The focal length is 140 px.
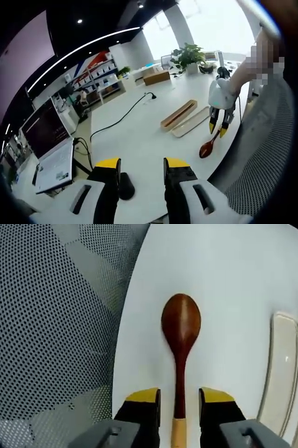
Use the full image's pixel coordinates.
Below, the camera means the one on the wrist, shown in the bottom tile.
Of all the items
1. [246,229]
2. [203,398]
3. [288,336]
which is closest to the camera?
[203,398]

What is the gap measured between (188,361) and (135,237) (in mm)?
219

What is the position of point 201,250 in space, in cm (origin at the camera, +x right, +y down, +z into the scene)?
(7.1, -12.4, 16.2)

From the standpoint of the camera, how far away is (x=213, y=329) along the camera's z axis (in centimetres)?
13.4

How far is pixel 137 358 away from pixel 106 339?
0.053 meters

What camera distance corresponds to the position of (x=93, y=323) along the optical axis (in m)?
0.157

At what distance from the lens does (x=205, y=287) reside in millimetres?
147

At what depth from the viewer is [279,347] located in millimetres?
109

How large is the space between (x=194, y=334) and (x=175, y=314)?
26mm

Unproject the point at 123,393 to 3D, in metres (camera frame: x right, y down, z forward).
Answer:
(-0.029, 0.061, 0.137)

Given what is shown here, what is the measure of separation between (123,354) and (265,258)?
0.856 feet

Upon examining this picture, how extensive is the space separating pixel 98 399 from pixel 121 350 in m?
0.070

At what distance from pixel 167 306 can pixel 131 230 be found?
0.555ft

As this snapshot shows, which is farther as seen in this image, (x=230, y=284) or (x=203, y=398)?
(x=230, y=284)

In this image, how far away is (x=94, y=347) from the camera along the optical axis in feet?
0.520

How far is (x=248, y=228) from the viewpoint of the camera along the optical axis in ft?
0.531

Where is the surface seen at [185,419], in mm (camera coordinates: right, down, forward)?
(32, 83, 115)

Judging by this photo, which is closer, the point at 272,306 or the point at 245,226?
the point at 272,306

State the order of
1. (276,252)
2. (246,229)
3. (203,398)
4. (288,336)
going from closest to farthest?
(203,398), (288,336), (276,252), (246,229)

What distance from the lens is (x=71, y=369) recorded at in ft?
0.429

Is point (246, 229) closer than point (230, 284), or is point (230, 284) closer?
point (230, 284)

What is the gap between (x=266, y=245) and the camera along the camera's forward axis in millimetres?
144

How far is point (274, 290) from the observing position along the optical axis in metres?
0.126
